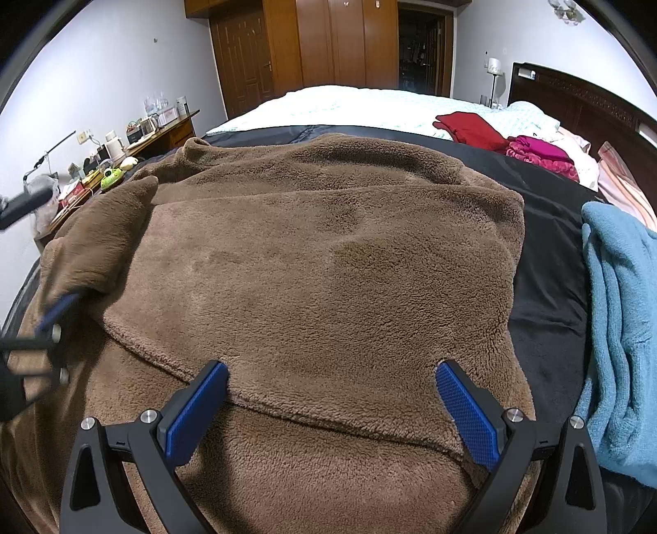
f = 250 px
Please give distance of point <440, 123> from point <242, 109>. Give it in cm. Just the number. 348
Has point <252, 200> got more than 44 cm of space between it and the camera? no
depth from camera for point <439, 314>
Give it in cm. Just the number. 12
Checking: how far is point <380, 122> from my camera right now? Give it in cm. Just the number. 86
